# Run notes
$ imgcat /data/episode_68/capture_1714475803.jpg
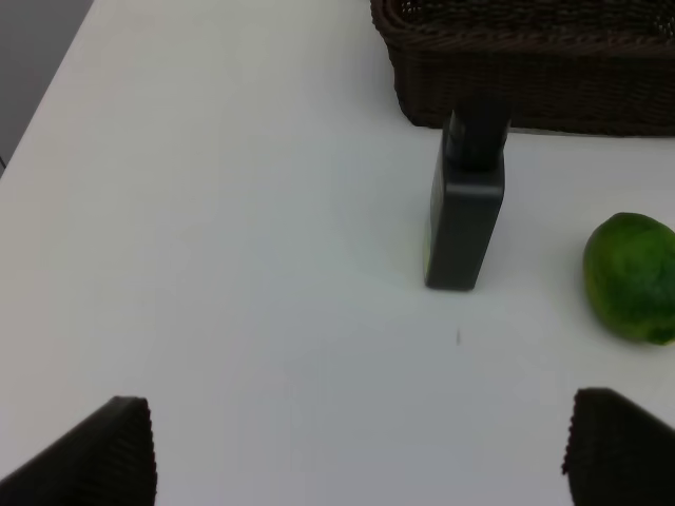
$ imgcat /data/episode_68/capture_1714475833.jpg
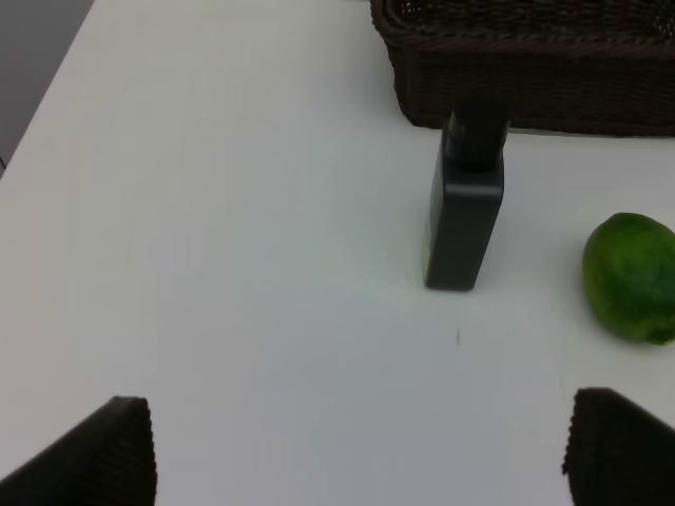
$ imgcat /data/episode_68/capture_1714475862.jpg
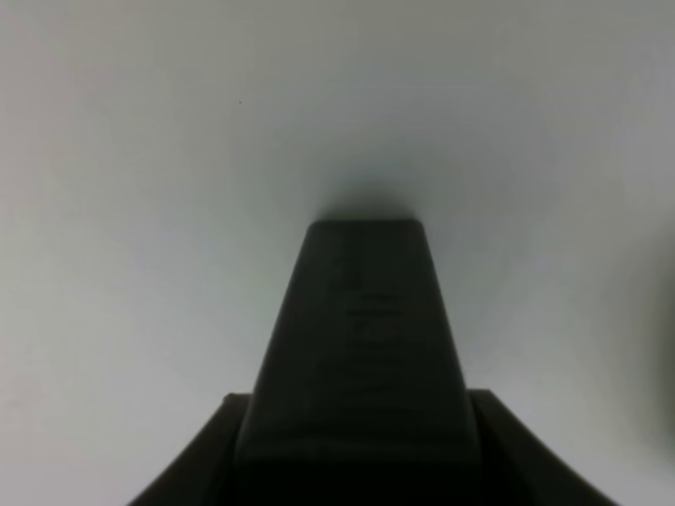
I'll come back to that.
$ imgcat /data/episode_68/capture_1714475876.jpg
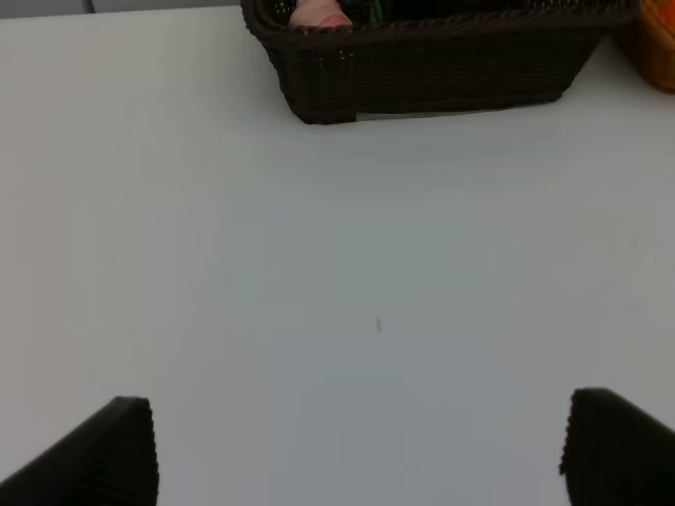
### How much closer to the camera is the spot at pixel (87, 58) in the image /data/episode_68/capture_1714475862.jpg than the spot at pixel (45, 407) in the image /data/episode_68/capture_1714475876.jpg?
8.4 inches

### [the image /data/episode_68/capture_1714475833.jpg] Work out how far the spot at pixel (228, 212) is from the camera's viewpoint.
18.4 inches

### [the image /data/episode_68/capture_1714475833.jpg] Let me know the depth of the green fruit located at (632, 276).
15.0 inches

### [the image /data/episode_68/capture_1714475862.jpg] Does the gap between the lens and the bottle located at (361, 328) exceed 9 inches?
No

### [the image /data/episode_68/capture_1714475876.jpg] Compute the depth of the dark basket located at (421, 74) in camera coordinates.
19.2 inches

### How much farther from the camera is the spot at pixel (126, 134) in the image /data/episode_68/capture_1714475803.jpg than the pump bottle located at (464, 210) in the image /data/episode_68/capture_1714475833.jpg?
6.0 inches

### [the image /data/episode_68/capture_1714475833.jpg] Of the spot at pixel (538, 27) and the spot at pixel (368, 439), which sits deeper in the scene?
The spot at pixel (538, 27)

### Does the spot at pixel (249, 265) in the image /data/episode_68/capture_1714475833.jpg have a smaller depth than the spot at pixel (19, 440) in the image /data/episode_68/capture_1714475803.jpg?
No

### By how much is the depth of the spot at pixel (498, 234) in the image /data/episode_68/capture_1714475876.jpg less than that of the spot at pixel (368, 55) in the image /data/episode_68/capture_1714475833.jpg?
4.3 inches

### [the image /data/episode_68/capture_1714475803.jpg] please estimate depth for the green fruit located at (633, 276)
15.0 inches

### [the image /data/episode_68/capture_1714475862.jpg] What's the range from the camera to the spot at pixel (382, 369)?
4.0 inches

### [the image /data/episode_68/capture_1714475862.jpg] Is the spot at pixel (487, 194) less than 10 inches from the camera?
Yes

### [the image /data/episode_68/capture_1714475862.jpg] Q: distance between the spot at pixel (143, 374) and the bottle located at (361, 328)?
4.5 inches

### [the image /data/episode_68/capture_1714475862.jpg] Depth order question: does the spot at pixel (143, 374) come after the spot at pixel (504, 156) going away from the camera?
Yes

